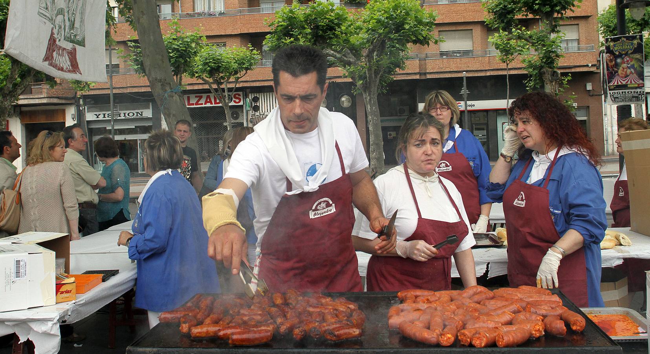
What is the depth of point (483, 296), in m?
2.182
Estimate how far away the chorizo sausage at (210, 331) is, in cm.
182.6
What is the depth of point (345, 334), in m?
1.752
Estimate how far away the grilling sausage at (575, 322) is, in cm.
179.5
